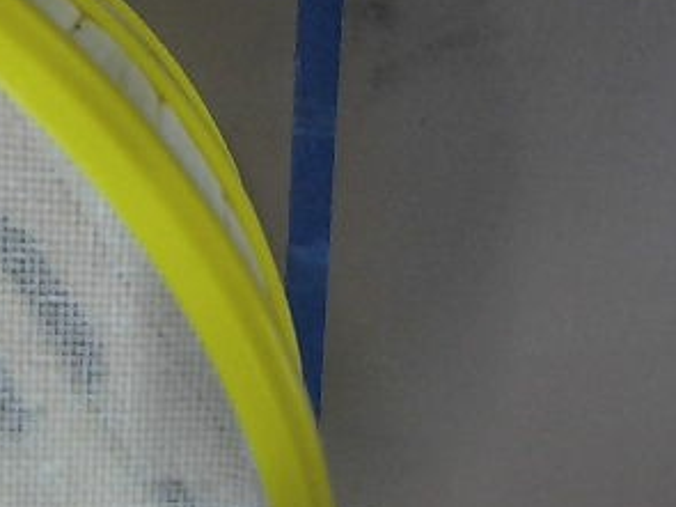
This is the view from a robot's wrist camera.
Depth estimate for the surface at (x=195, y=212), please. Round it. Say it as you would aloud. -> Ten centimetres
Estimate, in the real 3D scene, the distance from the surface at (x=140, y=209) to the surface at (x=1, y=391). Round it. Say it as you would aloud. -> Seven centimetres
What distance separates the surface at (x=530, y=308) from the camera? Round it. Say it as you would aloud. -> Twenty-seven centimetres
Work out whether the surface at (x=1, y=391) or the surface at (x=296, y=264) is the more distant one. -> The surface at (x=296, y=264)
